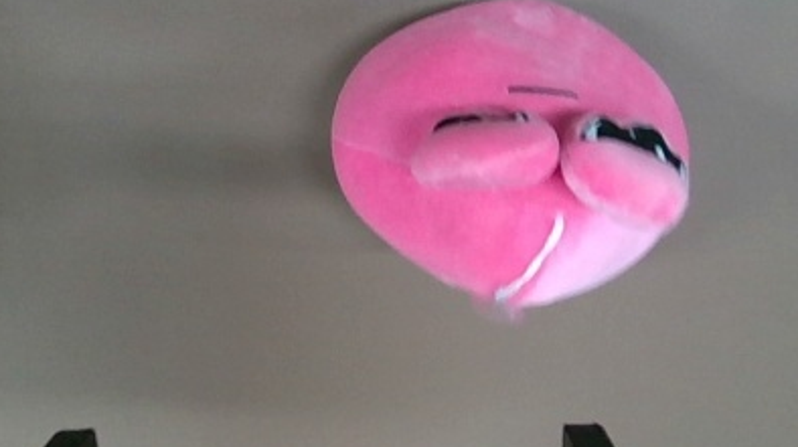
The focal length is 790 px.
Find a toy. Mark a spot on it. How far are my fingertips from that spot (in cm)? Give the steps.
Where the fingertips would meet: at (331, 439), depth ≈ 16.4 cm
Toy: at (511, 146), depth ≈ 32.4 cm
Ahead = object depth − fingertip depth = 32.4 − 16.4 = 16.0 cm
Right of the fingertips ≈ 6.4 cm
Down from the fingertips ≈ -6.3 cm
Total distance = √(ahead² + right² + down²) = √(16.0² + 6.4² + (-6.3)²) = 18.3 cm
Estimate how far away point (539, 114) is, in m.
0.34
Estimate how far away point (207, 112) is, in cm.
49.5
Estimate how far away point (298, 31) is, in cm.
47.7
